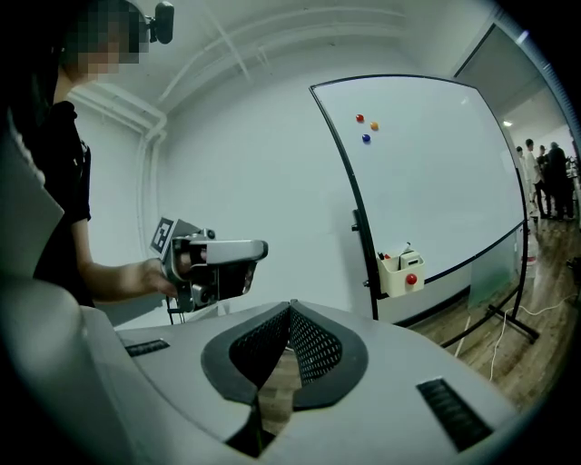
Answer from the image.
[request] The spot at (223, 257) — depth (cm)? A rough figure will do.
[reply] 16 centimetres
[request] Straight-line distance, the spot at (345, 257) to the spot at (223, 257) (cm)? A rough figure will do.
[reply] 102 centimetres
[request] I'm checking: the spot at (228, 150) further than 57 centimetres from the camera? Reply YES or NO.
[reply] YES
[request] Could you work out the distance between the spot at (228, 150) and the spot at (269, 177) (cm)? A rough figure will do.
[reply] 57 centimetres
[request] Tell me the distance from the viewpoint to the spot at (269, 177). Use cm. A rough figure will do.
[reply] 112 centimetres
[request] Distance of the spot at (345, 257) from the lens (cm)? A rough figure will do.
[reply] 102 centimetres
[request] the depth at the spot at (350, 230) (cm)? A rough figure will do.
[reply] 101 centimetres
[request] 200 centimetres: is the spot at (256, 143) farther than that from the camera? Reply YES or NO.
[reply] NO
